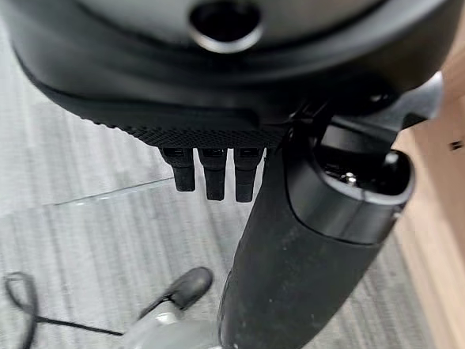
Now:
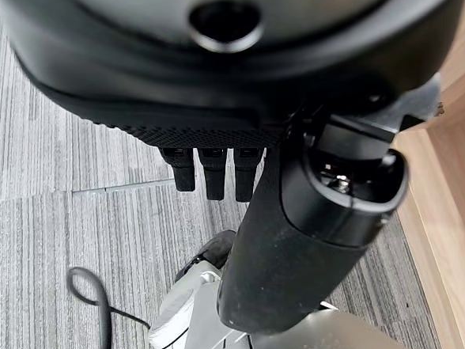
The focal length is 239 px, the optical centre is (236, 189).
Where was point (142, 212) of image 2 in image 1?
[138, 218]
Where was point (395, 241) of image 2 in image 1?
hidden
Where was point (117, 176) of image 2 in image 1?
[104, 181]
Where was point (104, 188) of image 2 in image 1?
[91, 197]
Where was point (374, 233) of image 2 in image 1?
on the gripper
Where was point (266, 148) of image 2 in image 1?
on the gripper
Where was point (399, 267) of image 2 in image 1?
hidden
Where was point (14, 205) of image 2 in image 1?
out of view
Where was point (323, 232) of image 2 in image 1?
on the gripper
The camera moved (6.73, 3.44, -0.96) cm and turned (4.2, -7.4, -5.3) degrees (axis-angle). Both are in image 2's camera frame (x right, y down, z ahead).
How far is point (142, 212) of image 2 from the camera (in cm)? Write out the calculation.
In image 1: (138, 218)
Lens distortion: small
Without the rotation = (138, 218) rotated by (-4.2, 7.4, 5.3) degrees = (169, 227)
Parallax in x = 169 - 142 = 27 px
Pixels from centre = 169 - 236 = -67 px
Depth = (focal length * move right - pixels from centre * move ahead) / parallax = (239 * 6.73 - (-67) * (-0.96)) / 27 = (1608.47 - 64.32) / 27 = 1544.15 / 27 = 57.2 cm
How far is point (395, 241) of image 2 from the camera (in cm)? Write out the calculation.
In image 1: hidden, so can't triangulate
Estimated depth: about 58.8 cm
